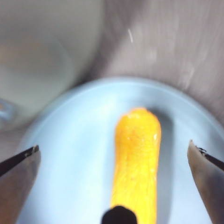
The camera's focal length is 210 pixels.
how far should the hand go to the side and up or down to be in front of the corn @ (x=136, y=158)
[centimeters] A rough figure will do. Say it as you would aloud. right two centimetres and down two centimetres
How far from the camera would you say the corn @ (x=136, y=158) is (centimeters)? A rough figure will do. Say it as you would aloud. sixteen centimetres
